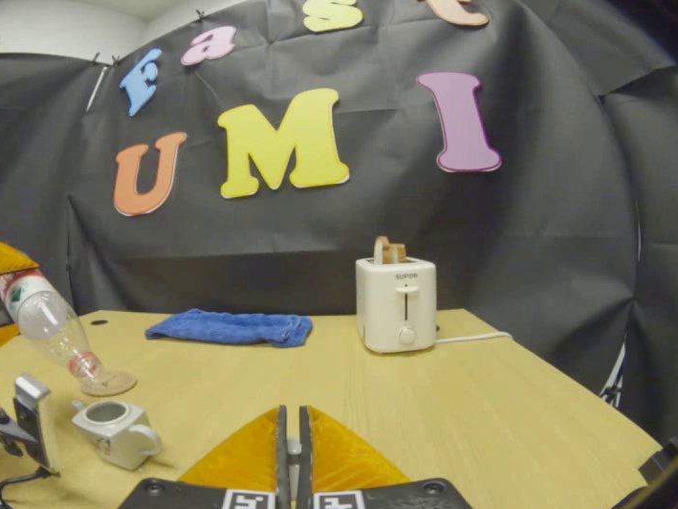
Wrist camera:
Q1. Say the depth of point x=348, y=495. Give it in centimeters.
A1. The depth is 6.1 cm.

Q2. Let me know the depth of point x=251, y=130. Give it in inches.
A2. The depth is 30.5 in.

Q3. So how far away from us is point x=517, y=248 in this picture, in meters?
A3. Point x=517, y=248 sits about 0.629 m away.

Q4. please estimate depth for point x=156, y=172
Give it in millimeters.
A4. The depth is 845 mm.

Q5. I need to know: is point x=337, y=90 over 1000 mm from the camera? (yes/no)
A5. no

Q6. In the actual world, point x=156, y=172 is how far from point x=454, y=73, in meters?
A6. About 0.951 m.

